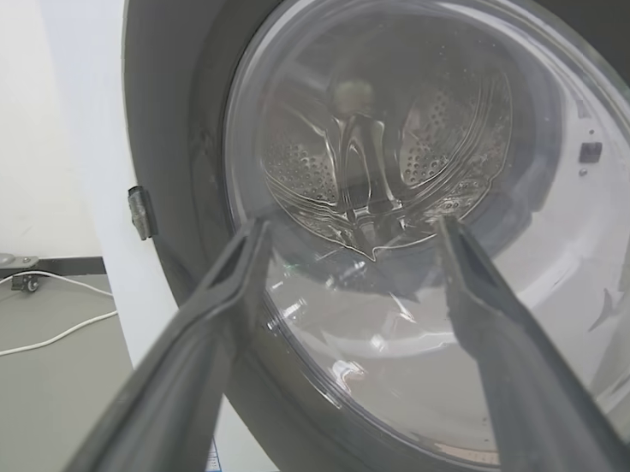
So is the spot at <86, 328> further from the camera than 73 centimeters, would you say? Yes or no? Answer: Yes
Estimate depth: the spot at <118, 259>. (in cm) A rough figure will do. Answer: 45 centimeters
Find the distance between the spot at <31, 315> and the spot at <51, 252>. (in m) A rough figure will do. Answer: 0.17 meters
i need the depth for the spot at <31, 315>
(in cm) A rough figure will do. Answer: 102 centimeters
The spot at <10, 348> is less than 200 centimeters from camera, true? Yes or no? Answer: Yes
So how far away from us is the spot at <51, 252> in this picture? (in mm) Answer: 1125 millimeters
